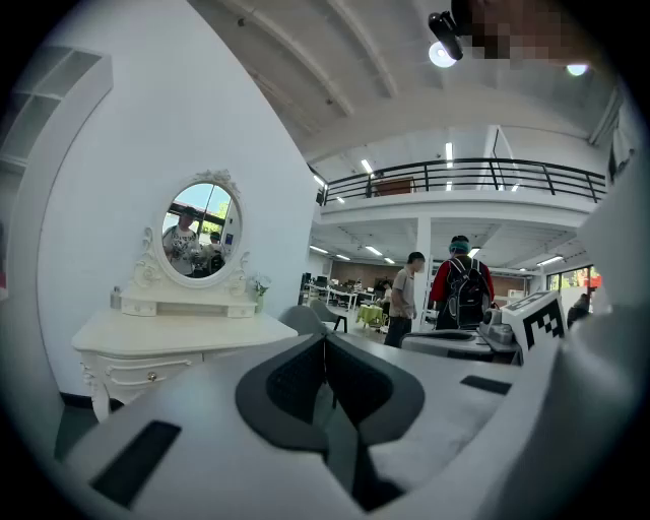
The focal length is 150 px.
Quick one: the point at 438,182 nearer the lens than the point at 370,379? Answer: No
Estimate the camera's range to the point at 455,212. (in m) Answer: 2.09 m
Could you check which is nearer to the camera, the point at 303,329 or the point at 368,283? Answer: The point at 303,329
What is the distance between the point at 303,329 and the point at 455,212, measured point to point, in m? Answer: 2.90 m
